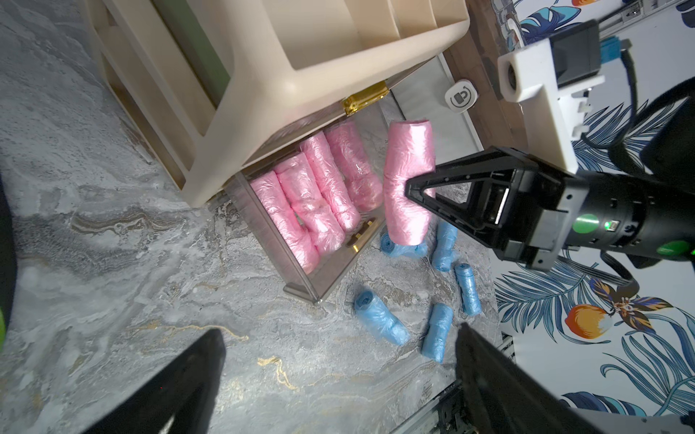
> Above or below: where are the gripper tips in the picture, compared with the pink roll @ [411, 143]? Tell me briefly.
The gripper tips appear below the pink roll @ [411, 143] in the picture.
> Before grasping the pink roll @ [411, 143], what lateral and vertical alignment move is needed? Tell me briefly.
Translate 59 millimeters right and 38 millimeters up.
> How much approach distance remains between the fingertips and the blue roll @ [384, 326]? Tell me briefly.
Roughly 201 millimeters.
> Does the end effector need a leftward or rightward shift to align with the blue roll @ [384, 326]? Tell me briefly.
Right, I think.
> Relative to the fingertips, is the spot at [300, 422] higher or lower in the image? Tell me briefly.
The spot at [300, 422] is lower in the image.
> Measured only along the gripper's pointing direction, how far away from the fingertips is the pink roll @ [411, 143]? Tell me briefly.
146 millimeters along the approach axis.
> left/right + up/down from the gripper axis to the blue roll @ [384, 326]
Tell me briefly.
Move the gripper 68 millimeters right and 247 millimeters down.
